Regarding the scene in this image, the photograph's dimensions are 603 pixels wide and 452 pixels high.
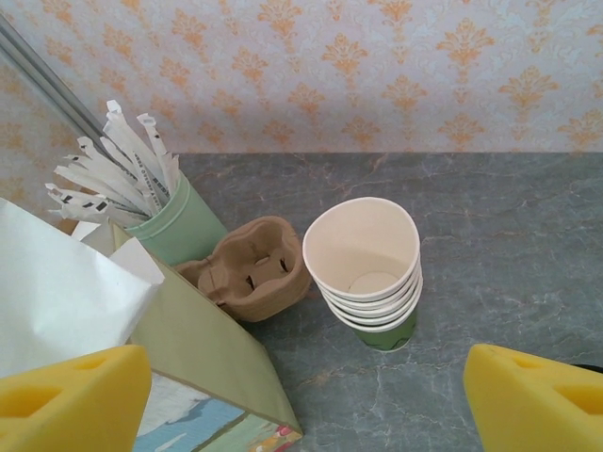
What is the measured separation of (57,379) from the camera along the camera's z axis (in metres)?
0.07

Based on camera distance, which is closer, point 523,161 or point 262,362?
point 262,362

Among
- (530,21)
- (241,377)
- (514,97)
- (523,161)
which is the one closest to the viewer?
(241,377)

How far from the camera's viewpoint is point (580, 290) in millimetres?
375

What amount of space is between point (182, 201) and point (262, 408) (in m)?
0.24

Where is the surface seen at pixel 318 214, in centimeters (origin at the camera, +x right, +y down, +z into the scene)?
(2.0, -1.3, 53.6)

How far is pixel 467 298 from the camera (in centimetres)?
40.5

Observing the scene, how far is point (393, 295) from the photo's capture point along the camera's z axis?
0.867 feet

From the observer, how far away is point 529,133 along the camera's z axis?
0.48 meters

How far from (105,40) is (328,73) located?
36.4cm

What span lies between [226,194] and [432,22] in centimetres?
39.0

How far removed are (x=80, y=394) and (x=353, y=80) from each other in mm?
495

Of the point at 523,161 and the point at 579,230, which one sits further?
the point at 523,161

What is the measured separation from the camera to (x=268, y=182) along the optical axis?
60.8 cm

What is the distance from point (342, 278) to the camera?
35.7 cm

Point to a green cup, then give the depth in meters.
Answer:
(184, 227), 0.431 meters

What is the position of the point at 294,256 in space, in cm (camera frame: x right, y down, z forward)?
(-1.2, 3.7, 40.5)

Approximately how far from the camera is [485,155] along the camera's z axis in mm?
512
